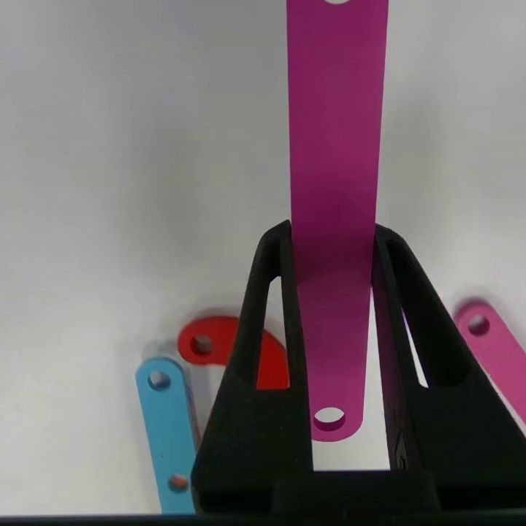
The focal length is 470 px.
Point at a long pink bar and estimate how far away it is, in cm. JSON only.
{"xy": [337, 33], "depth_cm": 9.7}
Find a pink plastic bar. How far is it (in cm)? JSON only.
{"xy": [502, 359], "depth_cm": 20.0}
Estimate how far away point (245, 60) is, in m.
0.18
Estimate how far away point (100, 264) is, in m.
0.20
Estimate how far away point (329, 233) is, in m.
0.12
